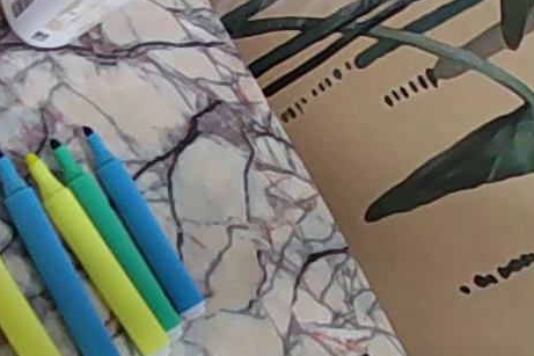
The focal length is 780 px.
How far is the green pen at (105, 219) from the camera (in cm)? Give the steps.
True span: about 11.7 cm
Opposite edges: (51, 141), (178, 325)
Apparent span = sqrt((178 - 51)^2 + (325 - 141)^2) = 224 px
Depth = focal length * true span / apparent span = 780 * 11.7 / 224 = 40.7 cm
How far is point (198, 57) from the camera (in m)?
0.603
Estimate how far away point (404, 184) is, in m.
0.714
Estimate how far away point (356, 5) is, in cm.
68.4
